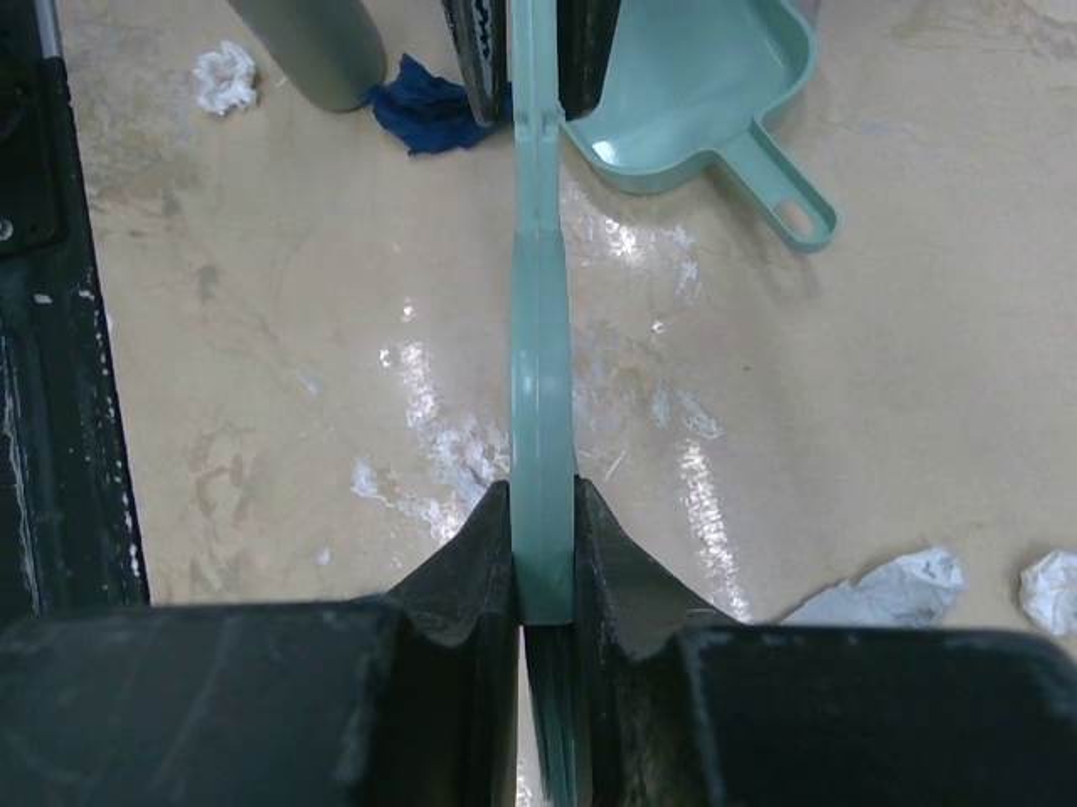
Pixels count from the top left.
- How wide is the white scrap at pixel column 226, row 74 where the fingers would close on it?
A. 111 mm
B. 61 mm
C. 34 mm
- C.
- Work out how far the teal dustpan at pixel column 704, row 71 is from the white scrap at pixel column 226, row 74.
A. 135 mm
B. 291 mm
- B.
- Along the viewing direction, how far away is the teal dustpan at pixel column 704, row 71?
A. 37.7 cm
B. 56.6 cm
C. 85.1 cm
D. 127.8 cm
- A.
